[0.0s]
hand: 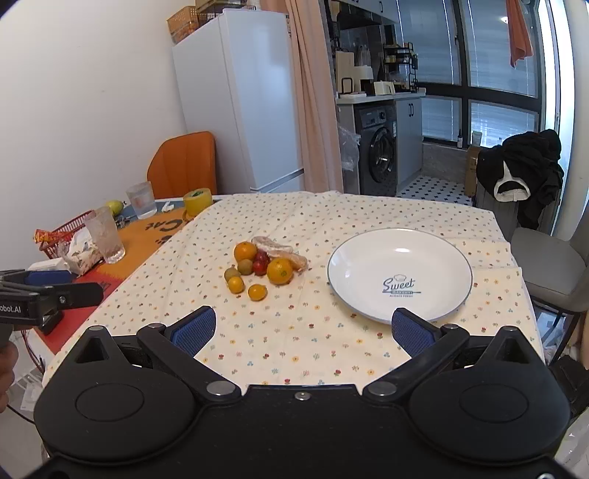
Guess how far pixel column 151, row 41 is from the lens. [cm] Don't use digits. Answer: One hundred centimetres.
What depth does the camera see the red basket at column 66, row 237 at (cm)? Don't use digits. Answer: Fifty-five centimetres.
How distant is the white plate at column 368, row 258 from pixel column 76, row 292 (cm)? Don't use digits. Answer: Thirty-eight centimetres.
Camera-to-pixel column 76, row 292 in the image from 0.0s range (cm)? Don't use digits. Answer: Fifteen centimetres.
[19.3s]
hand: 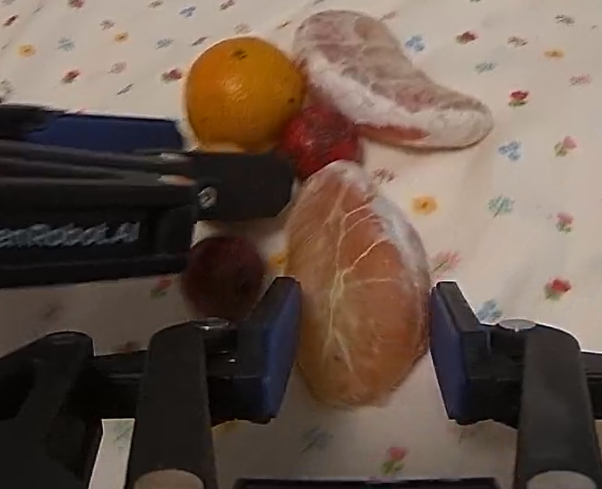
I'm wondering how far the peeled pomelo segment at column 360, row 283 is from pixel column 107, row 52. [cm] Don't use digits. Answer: Twenty-one centimetres.
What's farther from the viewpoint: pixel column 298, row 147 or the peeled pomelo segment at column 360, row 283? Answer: Pixel column 298, row 147.
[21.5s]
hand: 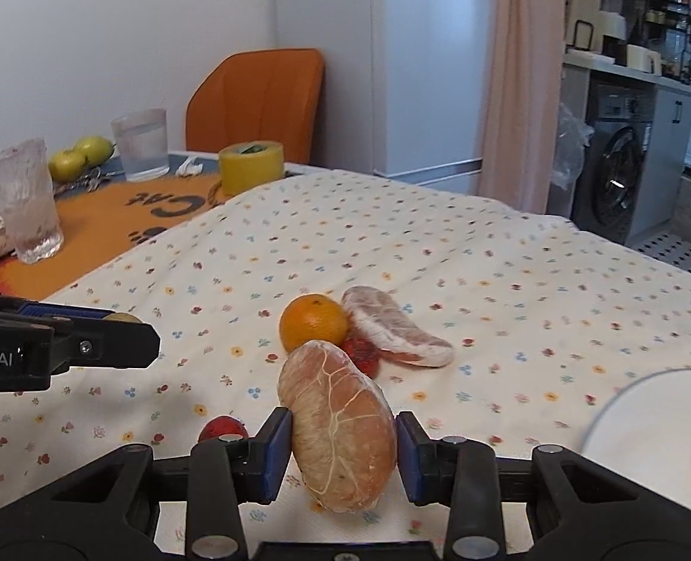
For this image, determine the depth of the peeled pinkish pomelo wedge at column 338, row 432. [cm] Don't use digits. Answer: Thirteen centimetres.
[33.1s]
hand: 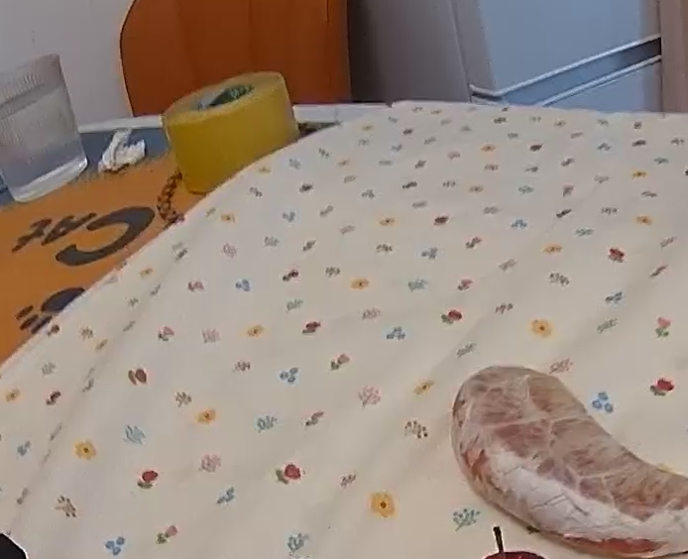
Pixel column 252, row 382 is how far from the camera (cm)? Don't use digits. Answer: Twenty-seven centimetres.
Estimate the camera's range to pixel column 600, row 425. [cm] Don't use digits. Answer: Twenty-one centimetres.
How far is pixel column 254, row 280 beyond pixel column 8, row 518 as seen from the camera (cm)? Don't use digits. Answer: Nine centimetres.
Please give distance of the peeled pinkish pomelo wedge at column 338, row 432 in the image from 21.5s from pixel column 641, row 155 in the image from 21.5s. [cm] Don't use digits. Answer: Two hundred three centimetres.
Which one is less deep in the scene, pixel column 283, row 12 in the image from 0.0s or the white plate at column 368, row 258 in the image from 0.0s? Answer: The white plate at column 368, row 258 in the image from 0.0s.
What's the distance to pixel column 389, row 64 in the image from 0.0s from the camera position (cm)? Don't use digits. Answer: Two hundred twenty-nine centimetres.
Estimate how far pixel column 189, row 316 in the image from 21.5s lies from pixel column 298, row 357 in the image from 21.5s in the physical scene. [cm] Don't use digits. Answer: Eighteen centimetres.
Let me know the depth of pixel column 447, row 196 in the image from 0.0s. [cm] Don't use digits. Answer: Two hundred nineteen centimetres.
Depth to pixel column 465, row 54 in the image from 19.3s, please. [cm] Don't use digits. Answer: Twenty-four centimetres.
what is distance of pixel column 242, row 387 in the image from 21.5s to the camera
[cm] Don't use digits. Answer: Twenty-four centimetres.
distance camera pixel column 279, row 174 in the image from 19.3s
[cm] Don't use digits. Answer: Seventeen centimetres.
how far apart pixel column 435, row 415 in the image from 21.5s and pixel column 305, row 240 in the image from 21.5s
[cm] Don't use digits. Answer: Twenty-two centimetres.
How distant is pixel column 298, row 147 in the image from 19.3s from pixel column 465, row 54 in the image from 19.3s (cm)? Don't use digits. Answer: Eight centimetres.
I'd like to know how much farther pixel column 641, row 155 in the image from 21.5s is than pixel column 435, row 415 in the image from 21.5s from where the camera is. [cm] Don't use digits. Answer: One hundred thirty-five centimetres.
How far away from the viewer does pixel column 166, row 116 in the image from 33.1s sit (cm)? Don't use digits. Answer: Forty-four centimetres.
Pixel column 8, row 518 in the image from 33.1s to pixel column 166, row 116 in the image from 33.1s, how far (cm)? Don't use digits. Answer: Twenty-eight centimetres.
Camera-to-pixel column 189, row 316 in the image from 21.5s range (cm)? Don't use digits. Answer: Thirty centimetres.
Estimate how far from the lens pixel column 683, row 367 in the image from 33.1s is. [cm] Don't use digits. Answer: Twenty-two centimetres.
